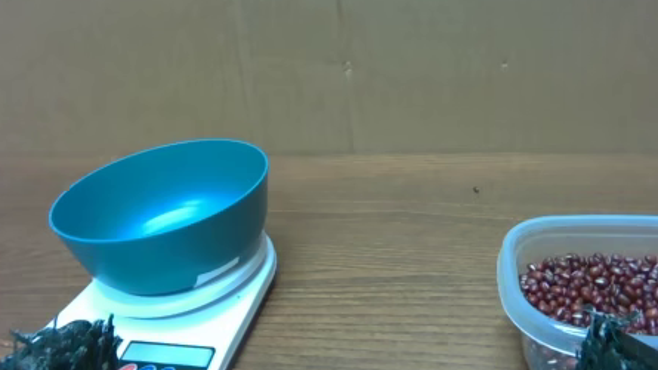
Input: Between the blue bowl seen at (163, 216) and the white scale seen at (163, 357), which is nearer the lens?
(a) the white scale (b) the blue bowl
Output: (a) the white scale
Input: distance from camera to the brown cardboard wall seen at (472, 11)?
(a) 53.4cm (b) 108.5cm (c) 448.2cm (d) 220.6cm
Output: (a) 53.4cm
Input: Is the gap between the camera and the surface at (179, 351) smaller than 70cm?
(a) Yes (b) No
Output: (a) Yes
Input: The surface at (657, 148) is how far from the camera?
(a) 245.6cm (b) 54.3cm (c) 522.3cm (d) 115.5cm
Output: (b) 54.3cm
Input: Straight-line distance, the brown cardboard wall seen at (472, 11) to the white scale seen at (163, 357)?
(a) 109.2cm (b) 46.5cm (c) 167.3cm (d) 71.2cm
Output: (b) 46.5cm
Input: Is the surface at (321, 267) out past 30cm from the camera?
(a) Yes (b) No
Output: (a) Yes
